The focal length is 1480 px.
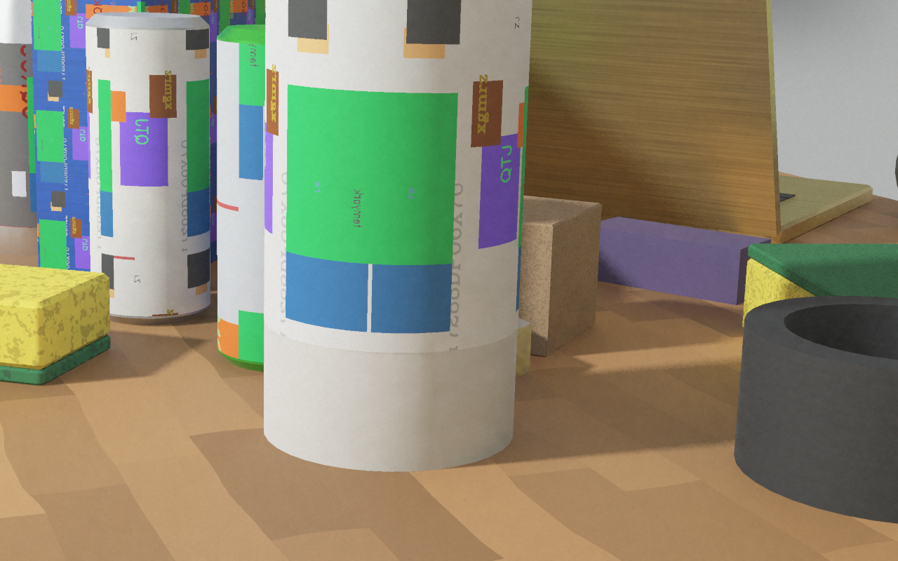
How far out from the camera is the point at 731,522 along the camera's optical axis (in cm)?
44.6

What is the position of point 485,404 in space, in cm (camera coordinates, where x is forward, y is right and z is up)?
(49.1, 1.2, -4.1)

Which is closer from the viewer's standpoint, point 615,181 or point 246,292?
point 246,292

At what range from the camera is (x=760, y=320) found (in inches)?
19.52

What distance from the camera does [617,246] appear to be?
29.93 inches

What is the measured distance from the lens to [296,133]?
1.536ft

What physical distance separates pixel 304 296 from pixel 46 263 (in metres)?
0.277

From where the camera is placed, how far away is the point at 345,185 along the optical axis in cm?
46.2

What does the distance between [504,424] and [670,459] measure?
57 mm

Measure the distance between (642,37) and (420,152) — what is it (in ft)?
1.359

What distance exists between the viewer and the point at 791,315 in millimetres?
509

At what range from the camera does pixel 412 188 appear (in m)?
0.460

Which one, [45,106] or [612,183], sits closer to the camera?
[45,106]

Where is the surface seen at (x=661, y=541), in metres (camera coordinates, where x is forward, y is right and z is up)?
(0.430, 0.062, -0.076)

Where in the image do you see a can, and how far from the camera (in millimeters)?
(149, 163), 633 millimeters

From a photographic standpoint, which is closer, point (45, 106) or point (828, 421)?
point (828, 421)

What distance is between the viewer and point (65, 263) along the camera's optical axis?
0.709 meters

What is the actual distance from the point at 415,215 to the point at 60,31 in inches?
11.62
